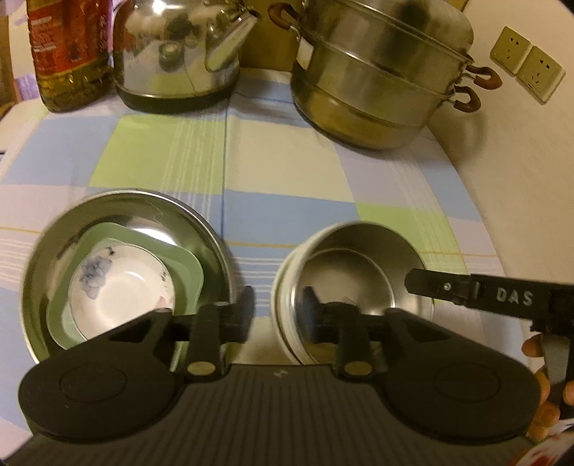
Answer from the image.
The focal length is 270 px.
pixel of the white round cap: not in frame
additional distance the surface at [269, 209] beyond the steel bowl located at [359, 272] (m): 0.113
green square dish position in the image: [183, 261]
